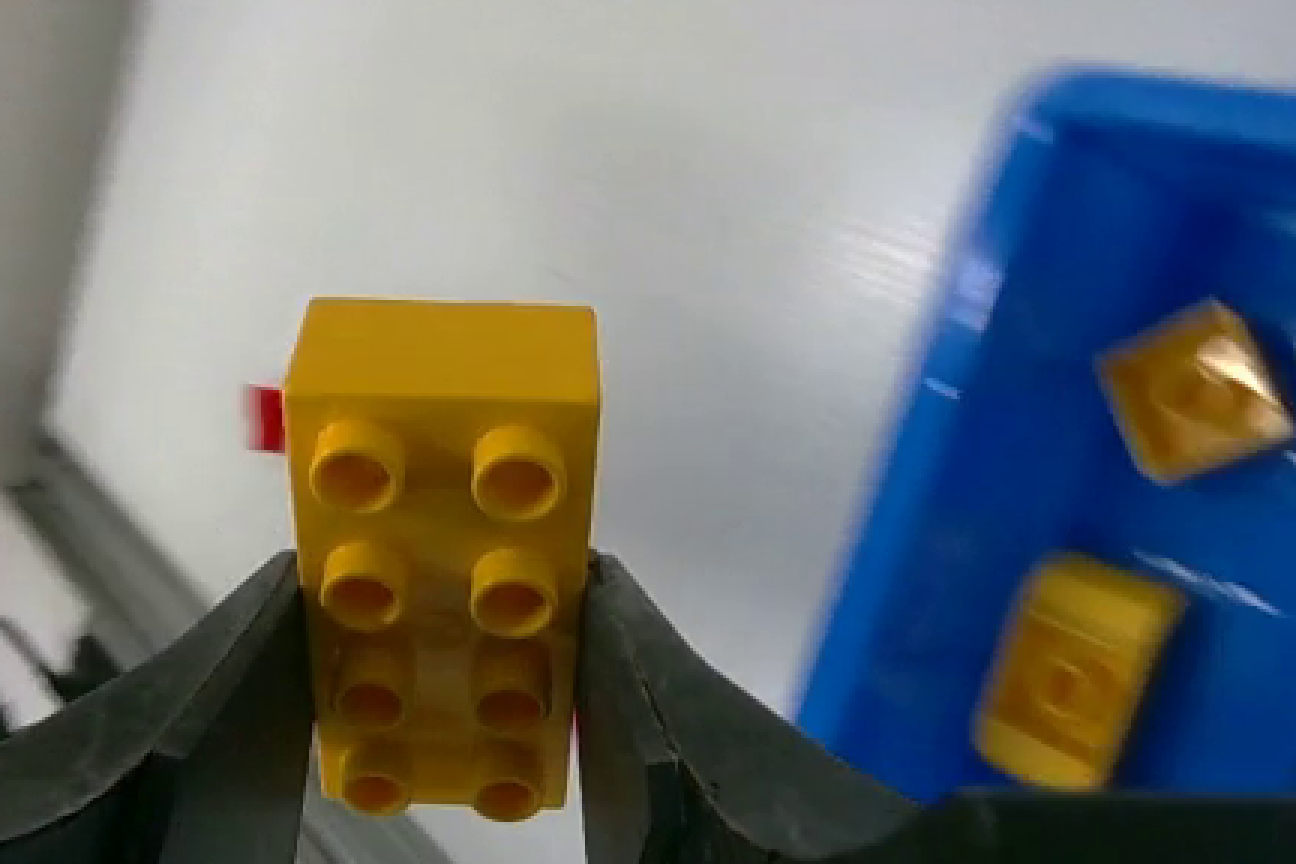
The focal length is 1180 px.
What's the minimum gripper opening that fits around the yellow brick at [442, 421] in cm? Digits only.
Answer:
3.1
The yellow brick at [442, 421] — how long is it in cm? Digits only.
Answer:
6.0
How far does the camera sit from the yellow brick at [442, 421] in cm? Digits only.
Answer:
11.9
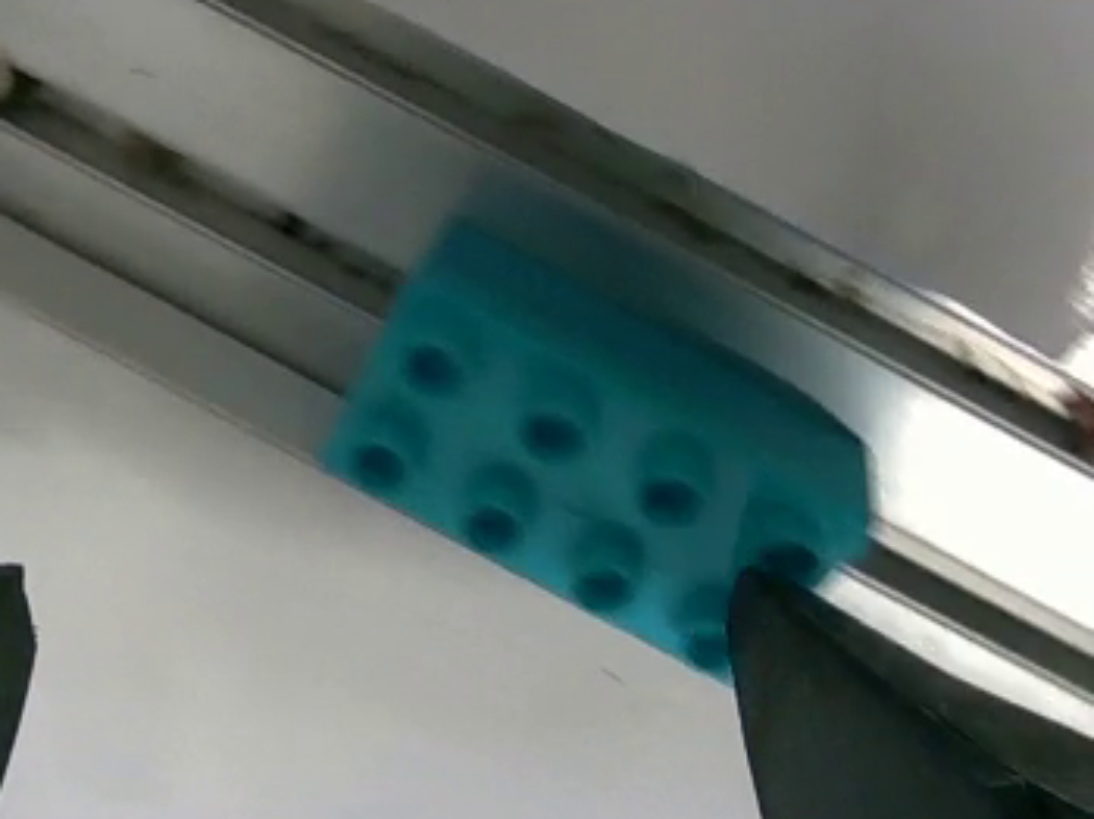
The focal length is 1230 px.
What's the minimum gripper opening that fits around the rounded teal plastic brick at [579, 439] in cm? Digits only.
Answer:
3.6
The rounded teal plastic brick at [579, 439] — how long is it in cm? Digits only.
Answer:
6.0
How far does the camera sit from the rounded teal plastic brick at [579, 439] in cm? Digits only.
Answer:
14.5
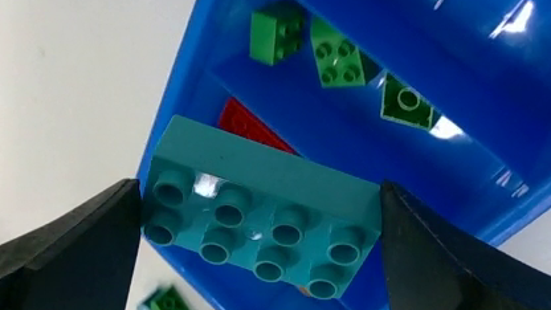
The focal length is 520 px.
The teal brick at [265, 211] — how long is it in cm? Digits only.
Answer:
6.1
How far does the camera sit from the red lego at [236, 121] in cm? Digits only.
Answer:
39.3
